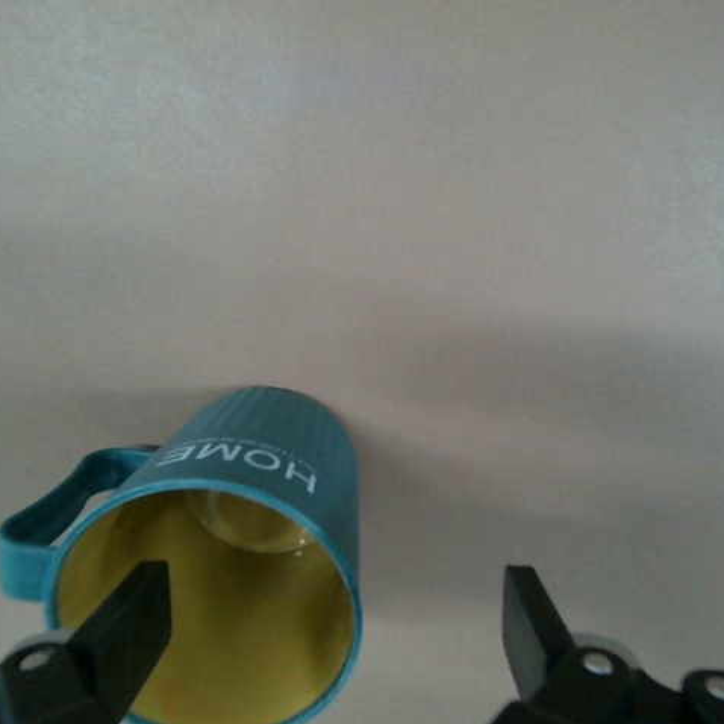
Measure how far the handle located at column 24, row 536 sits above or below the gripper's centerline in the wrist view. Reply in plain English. In the wrist view, the vertical jog that puts the tool tip in line with the handle located at column 24, row 536 is 1.1 cm up.
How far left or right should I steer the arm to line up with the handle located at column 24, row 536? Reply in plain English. Measured sideways from the fingers, the position of the handle located at column 24, row 536 is 9.0 cm left.
